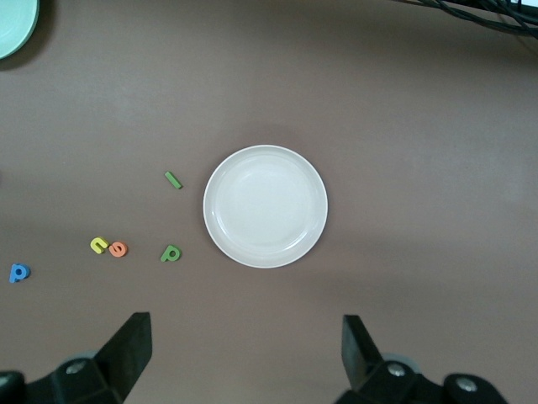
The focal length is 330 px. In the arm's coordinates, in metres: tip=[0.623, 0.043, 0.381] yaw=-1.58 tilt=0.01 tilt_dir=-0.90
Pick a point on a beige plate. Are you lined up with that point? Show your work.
Beige plate: at (266, 205)
Spot straight below the gripper: (259, 214)
Offset right in the picture ≈ 0.012 m
Offset up in the picture ≈ 0.015 m
Picture right, in the arm's axes = (cos(yaw), sin(yaw)) = (cos(-1.58), sin(-1.58)) = (-0.009, -1.000)
Picture up, in the arm's axes = (-sin(yaw), cos(yaw)) = (1.000, -0.009)
Move = offset right * picture right + offset up * picture up = 0.012 * (-0.009, -1.000) + 0.015 * (1.000, -0.009) = (0.015, -0.012) m
Goal = tip + move = (0.623, 0.043) + (0.015, -0.012) = (0.638, 0.031) m
Length of the move = sqrt(0.015^2 + (-0.012)^2) = 0.019 m
Lined up (within 0.02 m)? 0.019 < 0.02, so yes
